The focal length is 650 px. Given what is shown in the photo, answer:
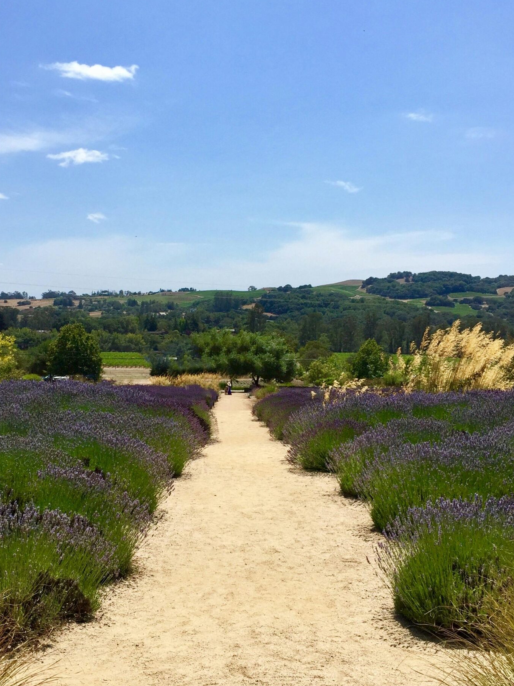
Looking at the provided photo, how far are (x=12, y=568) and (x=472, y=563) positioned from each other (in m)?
2.86

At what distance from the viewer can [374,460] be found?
7.51 m

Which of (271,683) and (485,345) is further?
(485,345)

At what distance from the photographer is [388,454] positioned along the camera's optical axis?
7520mm

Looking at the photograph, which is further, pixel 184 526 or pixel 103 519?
pixel 184 526

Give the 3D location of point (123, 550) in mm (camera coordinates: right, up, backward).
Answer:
(-1080, -1676, -5120)

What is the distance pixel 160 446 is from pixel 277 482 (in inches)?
70.2

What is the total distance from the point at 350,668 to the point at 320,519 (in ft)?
12.3

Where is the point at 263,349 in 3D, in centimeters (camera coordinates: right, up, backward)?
(40, -52, -4555)

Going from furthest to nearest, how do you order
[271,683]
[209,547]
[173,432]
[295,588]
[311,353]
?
[311,353] → [173,432] → [209,547] → [295,588] → [271,683]

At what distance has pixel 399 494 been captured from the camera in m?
6.36

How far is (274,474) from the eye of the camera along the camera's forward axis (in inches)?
397

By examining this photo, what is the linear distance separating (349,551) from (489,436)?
8.91 ft

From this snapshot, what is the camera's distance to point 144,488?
22.7ft

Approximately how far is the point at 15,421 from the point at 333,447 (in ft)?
15.3

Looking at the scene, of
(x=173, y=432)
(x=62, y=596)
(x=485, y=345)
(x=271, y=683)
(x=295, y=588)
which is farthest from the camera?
(x=485, y=345)

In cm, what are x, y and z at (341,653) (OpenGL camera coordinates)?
(48, -178, -368)

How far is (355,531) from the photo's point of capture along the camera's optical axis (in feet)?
21.9

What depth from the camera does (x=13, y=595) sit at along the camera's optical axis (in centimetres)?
369

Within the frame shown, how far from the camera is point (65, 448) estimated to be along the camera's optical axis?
22.3 feet

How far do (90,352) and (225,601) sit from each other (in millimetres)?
52541

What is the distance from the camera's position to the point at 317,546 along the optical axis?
6163 mm

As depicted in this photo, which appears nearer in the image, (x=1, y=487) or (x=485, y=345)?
(x=1, y=487)
